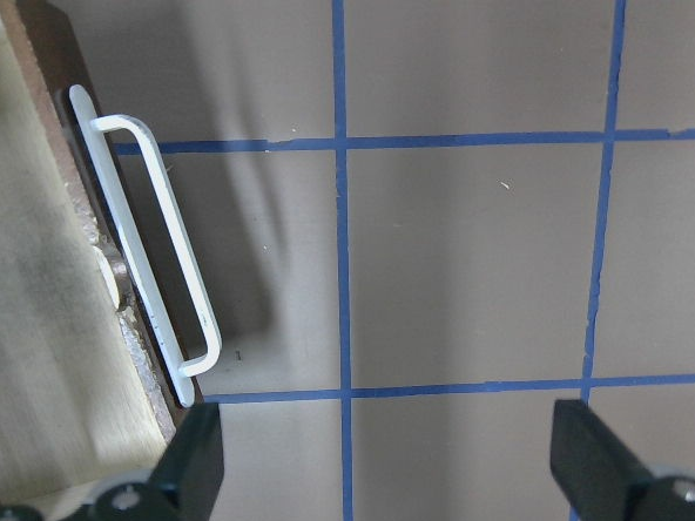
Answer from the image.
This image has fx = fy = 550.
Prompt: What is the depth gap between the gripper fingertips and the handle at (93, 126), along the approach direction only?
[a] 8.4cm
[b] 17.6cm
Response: b

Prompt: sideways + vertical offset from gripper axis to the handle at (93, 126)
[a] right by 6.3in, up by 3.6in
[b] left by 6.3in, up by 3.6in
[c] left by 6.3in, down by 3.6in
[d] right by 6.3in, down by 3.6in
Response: b

